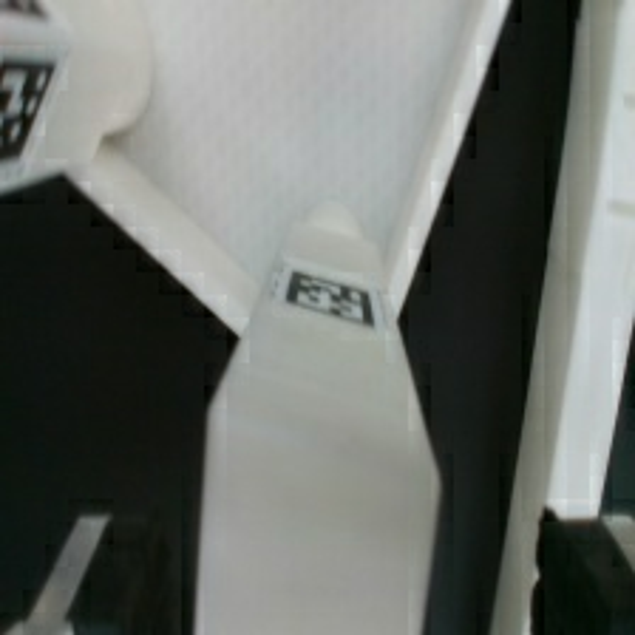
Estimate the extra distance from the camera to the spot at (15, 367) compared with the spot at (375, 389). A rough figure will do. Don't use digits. One hundred thirty-six millimetres.
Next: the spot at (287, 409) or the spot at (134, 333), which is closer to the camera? The spot at (287, 409).
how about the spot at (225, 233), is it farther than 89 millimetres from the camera Yes.
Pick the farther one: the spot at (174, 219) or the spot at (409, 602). The spot at (174, 219).
